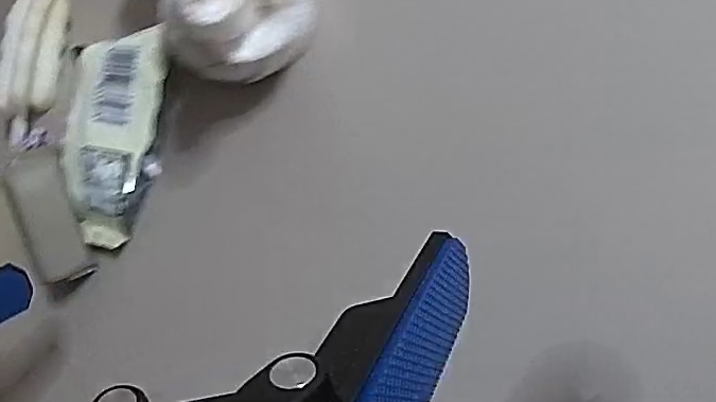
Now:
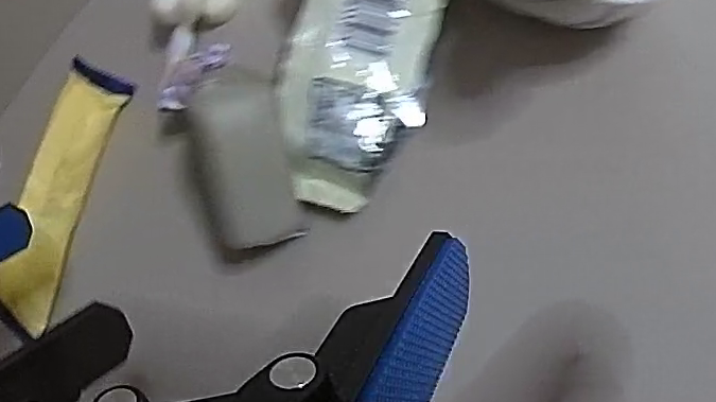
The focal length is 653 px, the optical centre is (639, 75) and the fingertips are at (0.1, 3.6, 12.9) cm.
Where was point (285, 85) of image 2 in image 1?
[65, 155]
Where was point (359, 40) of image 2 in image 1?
[107, 114]
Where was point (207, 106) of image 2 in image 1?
[14, 178]
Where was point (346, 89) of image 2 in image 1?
[102, 153]
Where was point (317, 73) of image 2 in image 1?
[83, 143]
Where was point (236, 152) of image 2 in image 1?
[36, 210]
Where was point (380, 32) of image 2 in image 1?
[120, 106]
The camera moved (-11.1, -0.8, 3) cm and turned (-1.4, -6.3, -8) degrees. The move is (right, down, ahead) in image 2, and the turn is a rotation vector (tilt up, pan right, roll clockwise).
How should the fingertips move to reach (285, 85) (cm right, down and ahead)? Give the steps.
Match in image 1: (65, 155)
Lens distortion: too large to triangulate
Depth ~ 19.6 cm
Right of the camera ~ -11.9 cm
Down from the camera ~ 0.3 cm
Offset = (right, down, depth) - fingertips = (-11.9, 0.3, 19.6) - (0.1, 3.6, 12.9) = (-12.0, -3.3, 6.7) cm
Is that point where the fingertips would close? no
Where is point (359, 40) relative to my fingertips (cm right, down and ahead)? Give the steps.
Match in image 1: (107, 114)
Lens distortion: too large to triangulate
Depth ~ 20.7 cm
Right of the camera ~ -9.5 cm
Down from the camera ~ -1.2 cm
Offset = (right, down, depth) - fingertips = (-9.5, -1.2, 20.7) - (0.1, 3.6, 12.9) = (-9.6, -4.8, 7.8) cm
Is that point where the fingertips would close? no
